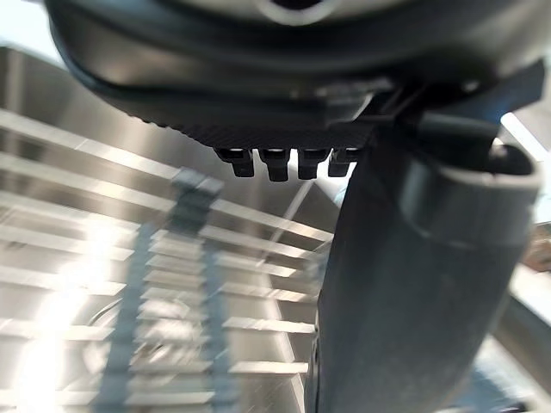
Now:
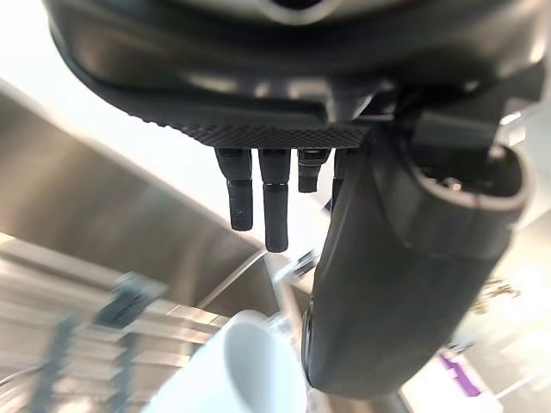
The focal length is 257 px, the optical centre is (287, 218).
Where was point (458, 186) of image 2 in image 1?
moved
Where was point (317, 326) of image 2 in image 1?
on the gripper
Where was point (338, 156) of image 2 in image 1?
on the gripper
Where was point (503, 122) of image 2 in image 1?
on the gripper
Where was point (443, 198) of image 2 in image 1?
moved
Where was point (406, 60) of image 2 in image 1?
on the gripper
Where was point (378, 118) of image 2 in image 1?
on the gripper
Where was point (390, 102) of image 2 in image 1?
on the gripper
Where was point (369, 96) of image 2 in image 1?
on the gripper
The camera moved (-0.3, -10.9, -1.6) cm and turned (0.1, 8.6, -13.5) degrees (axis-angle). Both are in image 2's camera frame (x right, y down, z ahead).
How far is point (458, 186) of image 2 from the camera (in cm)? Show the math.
Same point in image 1: it moved, so can't triangulate
Estimated depth ≈ 4.9 cm
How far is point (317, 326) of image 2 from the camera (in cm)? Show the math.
Same point in image 1: it moves with the camera, so can't triangulate
Estimated depth ≈ 7.5 cm
